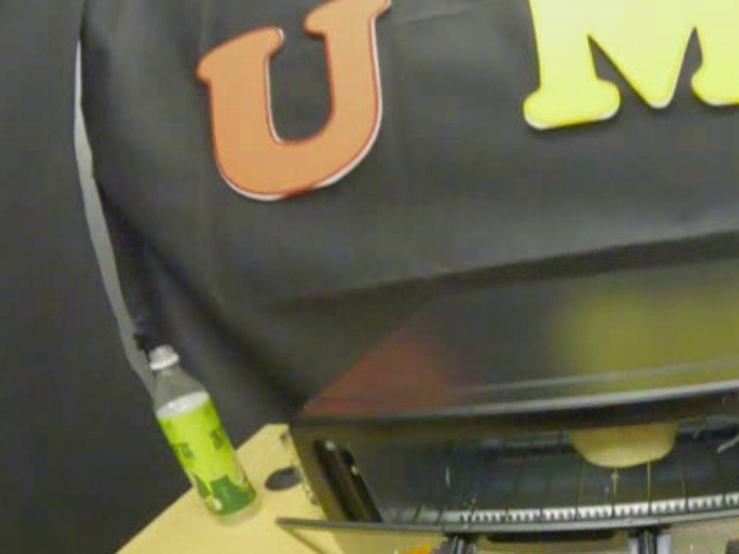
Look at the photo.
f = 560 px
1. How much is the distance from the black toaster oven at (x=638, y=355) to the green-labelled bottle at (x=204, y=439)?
41.3 centimeters
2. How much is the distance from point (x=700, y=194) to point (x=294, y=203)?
49.8 centimeters
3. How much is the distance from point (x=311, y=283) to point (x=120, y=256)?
39.6 centimeters
